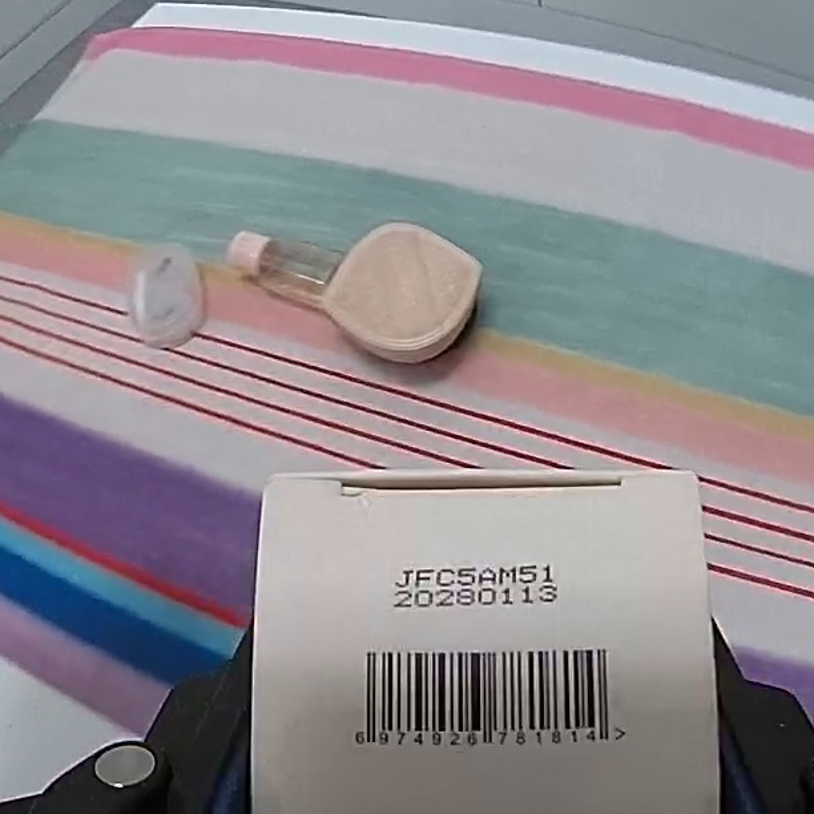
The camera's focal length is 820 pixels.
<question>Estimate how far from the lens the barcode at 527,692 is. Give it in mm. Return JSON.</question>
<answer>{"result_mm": 82}</answer>
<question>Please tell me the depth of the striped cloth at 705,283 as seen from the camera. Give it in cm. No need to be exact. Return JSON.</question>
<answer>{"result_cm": 39}</answer>
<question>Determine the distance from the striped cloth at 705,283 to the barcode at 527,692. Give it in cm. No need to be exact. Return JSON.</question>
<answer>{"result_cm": 33}</answer>
